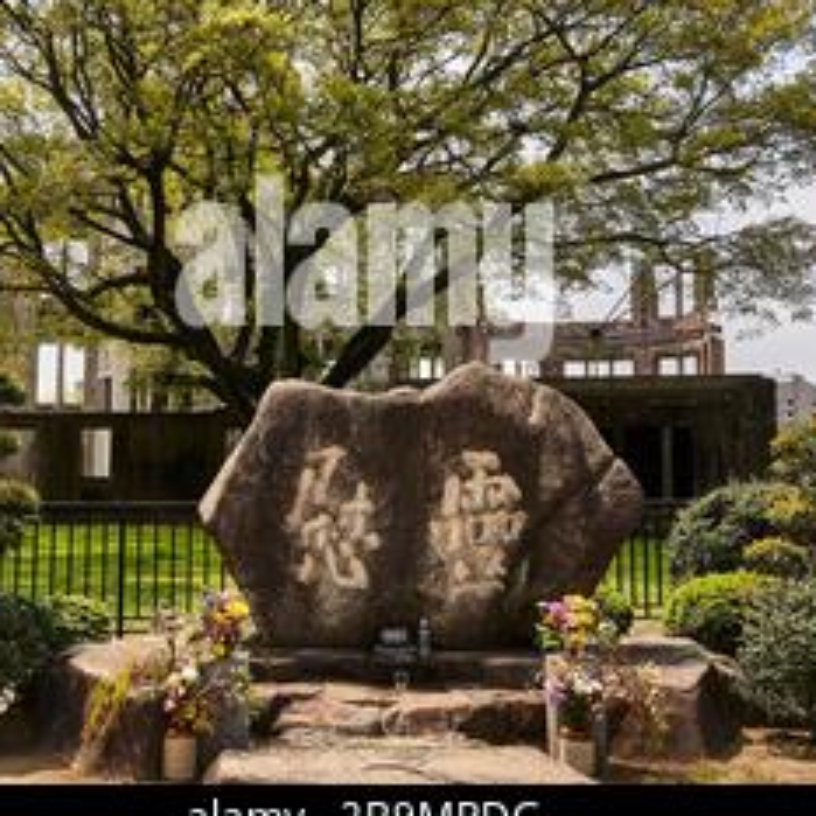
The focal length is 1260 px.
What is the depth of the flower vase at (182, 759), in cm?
770.7
